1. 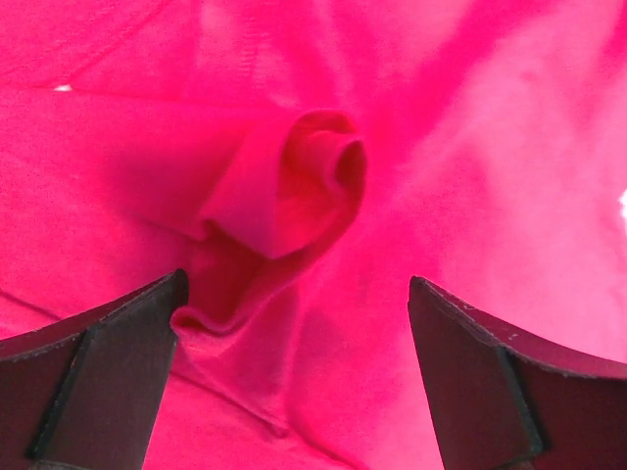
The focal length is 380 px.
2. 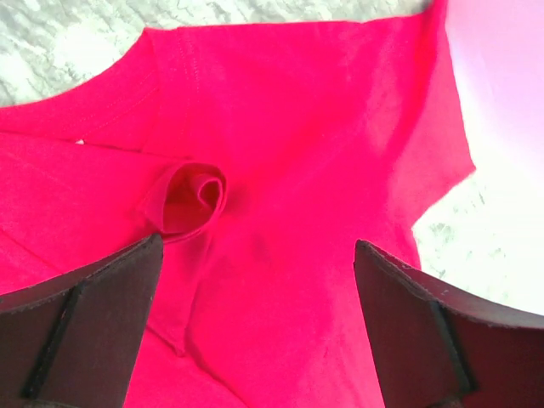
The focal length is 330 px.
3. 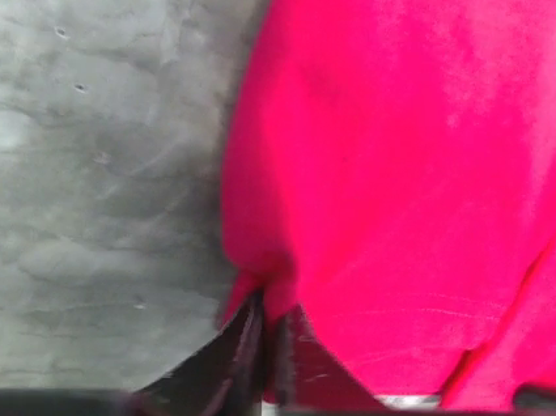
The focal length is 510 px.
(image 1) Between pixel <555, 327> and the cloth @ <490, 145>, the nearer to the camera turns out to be the cloth @ <490, 145>.
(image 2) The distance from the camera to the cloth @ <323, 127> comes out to 26.3 cm.
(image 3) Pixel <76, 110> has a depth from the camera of 10.6 cm.
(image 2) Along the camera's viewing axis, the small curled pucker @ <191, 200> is 21.6 cm out.
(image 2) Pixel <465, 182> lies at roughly 35.1 cm from the camera.
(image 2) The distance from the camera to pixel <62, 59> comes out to 19.9 cm.
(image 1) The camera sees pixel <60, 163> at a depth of 13.3 cm.
